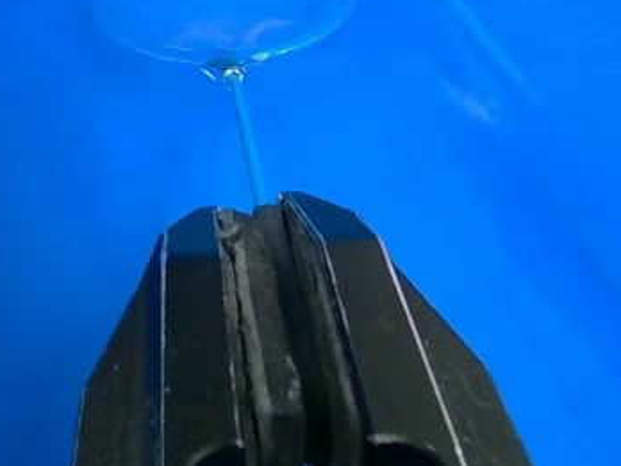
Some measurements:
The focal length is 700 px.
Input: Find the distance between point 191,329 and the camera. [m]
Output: 0.065 m
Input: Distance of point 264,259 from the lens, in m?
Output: 0.078 m
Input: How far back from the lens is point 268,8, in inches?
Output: 7.3 in
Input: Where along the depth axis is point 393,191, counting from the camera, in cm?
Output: 17.6 cm
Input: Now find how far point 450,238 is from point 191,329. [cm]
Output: 11.8 cm
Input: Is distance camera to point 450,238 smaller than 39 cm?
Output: yes
